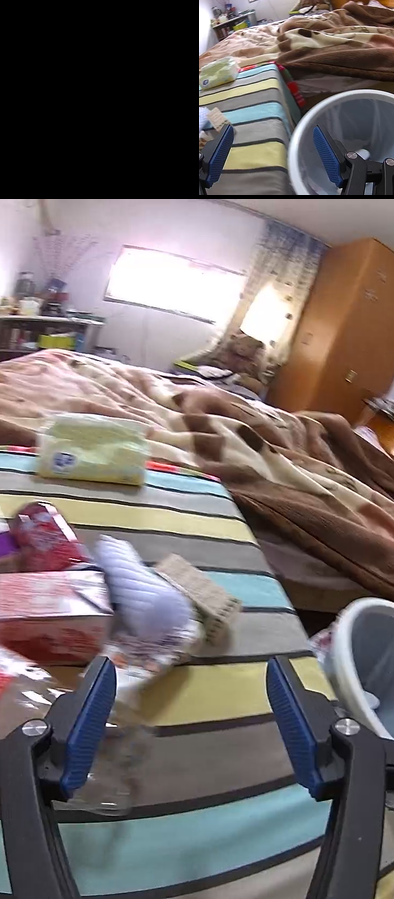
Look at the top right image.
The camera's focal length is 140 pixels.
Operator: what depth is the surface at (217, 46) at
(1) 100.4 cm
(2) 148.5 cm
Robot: (1)
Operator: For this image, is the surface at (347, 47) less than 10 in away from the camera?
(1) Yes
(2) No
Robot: (2)
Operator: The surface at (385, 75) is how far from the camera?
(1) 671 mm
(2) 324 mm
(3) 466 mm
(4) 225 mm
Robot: (3)
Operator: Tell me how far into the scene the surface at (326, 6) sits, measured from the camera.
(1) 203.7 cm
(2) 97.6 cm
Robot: (1)
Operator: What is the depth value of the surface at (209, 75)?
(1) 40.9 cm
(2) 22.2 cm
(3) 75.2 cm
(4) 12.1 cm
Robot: (1)
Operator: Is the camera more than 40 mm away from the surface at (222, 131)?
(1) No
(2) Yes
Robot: (2)
